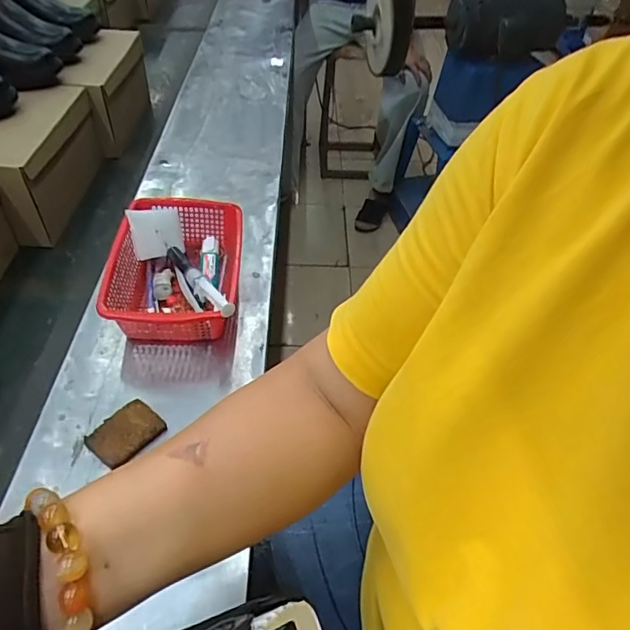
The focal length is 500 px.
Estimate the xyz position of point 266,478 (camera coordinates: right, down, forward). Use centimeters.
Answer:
(-2.6, 8.8, 26.8)

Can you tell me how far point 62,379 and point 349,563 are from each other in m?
0.36

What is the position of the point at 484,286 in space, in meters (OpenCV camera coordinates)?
(0.073, -0.012, 0.215)

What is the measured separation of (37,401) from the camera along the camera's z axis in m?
0.57

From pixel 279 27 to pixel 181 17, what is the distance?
0.962ft

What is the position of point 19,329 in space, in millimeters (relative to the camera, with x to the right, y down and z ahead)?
(-370, 19, 625)

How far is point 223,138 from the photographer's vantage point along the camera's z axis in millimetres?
941

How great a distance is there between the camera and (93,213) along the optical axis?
2.640ft

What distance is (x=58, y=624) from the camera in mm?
197

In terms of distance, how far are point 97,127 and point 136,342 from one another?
53.5 centimetres

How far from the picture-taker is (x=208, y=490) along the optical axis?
0.25 meters

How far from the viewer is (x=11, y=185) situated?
663mm

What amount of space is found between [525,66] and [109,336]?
1.53 meters

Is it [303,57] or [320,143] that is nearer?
[303,57]

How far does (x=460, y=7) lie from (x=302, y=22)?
728 mm

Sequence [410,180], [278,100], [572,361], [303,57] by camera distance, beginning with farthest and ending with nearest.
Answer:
[410,180]
[303,57]
[278,100]
[572,361]

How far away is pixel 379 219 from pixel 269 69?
1.01 m

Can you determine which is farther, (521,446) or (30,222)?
(30,222)

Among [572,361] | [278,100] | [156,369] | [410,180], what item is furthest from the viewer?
[410,180]

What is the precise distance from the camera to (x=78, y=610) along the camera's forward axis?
19.7 cm

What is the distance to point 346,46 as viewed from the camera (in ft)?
6.26

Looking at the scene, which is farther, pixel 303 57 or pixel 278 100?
pixel 303 57

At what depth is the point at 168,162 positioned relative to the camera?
872 millimetres
